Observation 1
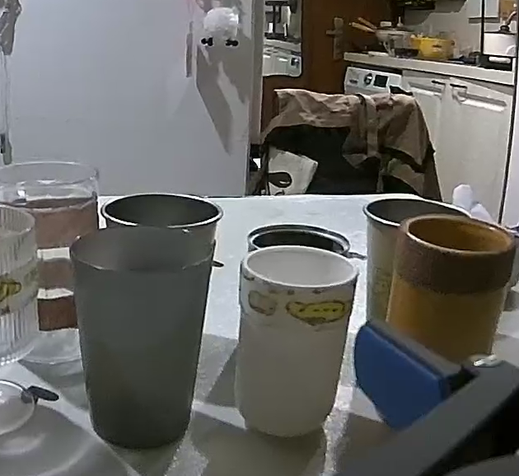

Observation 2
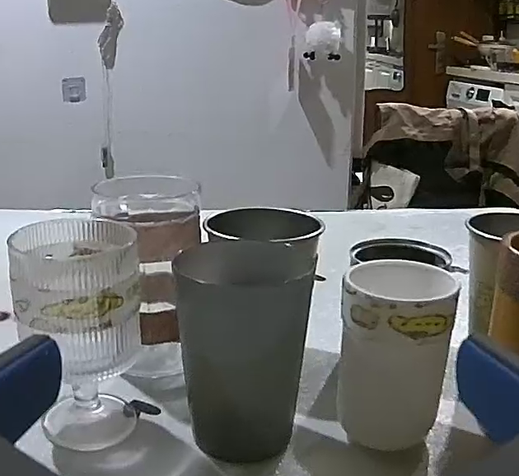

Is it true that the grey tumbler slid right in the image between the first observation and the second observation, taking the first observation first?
yes
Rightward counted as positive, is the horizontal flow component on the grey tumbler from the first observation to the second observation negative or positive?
positive
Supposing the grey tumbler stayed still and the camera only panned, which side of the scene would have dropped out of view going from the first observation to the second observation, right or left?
right
